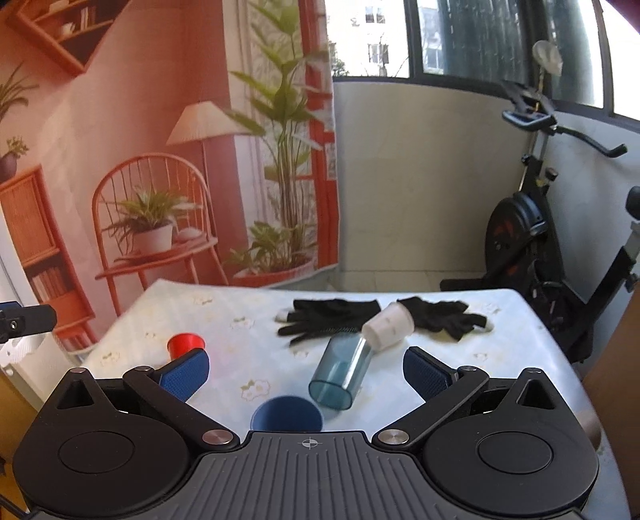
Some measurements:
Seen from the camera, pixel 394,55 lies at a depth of 113.5cm.
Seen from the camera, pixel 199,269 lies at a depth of 104.2cm.
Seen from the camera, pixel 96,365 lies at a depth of 46.0cm.
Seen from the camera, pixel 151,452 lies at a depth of 4.8cm.
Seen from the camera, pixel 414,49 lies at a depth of 107.5cm.
